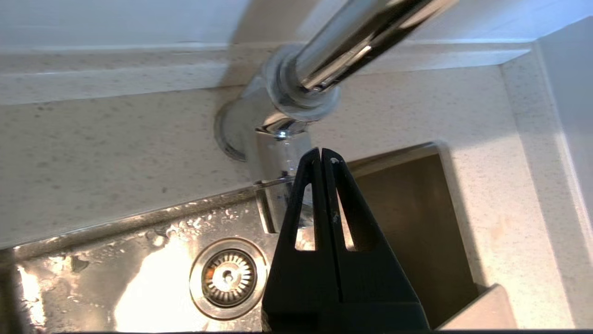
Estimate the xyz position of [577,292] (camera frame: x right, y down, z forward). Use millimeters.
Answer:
(382, 163, 413)

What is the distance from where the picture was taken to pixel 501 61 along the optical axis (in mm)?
415

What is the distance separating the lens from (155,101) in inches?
10.28

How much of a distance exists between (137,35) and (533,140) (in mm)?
485

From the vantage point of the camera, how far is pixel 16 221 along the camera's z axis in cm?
20.6

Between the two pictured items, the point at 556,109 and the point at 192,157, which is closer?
the point at 192,157

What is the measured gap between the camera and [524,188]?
1.411 feet

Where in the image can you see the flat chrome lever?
(278,159)

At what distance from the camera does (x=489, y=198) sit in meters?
0.419

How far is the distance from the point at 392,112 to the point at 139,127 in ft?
0.907

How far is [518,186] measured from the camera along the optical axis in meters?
0.432

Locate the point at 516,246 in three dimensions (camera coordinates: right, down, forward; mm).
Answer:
(309, 104, 425)

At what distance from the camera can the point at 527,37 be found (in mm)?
382

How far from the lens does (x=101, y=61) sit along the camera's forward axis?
0.690 feet

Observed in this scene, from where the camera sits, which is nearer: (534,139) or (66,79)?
(66,79)

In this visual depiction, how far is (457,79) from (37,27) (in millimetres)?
448

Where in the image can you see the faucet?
[301,88]

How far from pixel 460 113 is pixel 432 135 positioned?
0.063 metres

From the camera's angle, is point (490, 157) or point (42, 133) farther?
point (490, 157)
